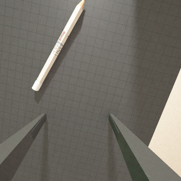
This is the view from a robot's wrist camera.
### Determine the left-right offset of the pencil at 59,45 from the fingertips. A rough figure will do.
Left 1 inch

